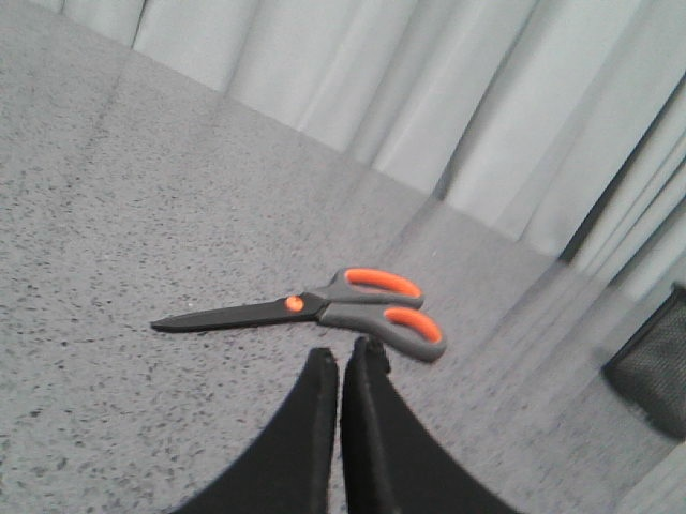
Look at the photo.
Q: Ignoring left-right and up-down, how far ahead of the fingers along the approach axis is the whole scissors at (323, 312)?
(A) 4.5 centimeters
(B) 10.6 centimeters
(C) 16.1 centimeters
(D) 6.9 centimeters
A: C
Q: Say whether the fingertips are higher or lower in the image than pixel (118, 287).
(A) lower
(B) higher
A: A
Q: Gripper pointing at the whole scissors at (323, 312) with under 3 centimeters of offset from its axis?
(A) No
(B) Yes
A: A
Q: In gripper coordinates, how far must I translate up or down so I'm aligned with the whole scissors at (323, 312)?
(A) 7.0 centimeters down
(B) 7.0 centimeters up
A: A
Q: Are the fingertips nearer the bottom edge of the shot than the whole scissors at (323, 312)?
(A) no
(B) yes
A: B
